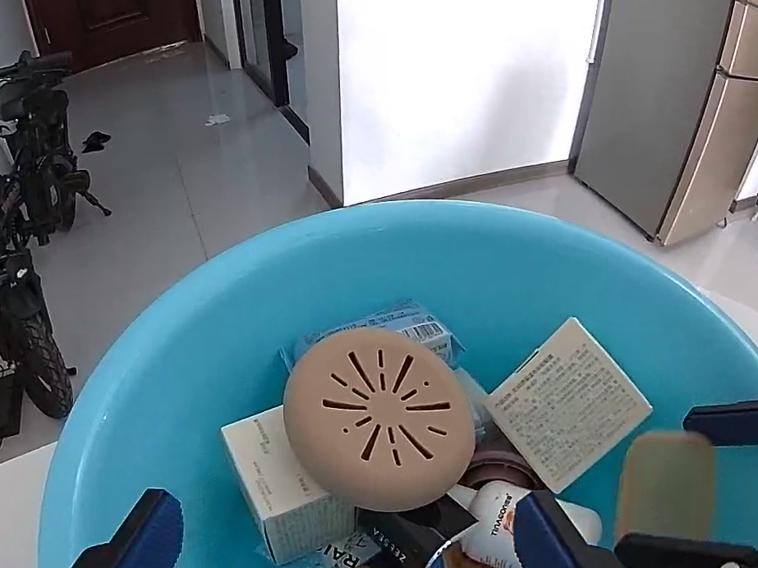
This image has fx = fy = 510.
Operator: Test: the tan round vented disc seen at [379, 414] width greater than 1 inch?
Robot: yes
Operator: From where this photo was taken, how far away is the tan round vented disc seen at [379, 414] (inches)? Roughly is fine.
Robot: Its depth is about 8 inches.
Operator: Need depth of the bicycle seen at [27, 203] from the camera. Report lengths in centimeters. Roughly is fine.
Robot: It's 123 centimeters away.
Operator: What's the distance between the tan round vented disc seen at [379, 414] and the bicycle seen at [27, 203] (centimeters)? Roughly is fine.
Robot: Close to 149 centimeters.
